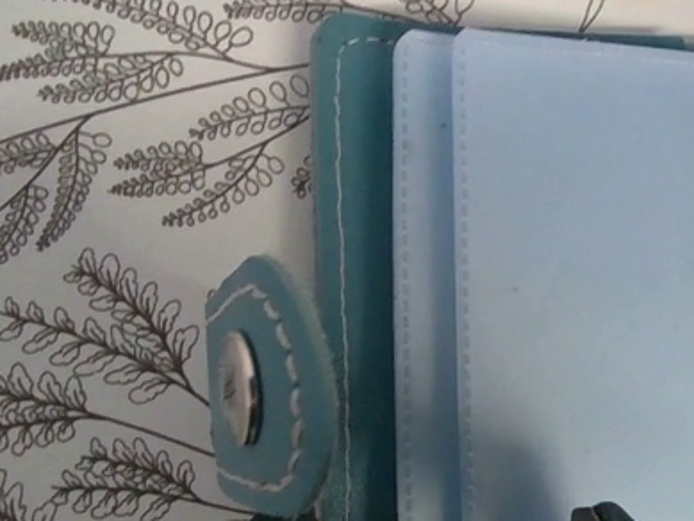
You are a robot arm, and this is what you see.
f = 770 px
- Tell me the distance from the viewpoint to pixel [120, 279]. Measure in millimeters.
- The depth is 107 mm.
- please estimate depth for pixel [618, 288]
Measure in millimeters.
- It's about 104 mm away.
- What's the depth to pixel [505, 302], in millimeters?
- Pixel [505, 302] sits about 101 mm away.
- What's the range from the camera to pixel [675, 266], in millimeters?
- Maybe 107 mm.
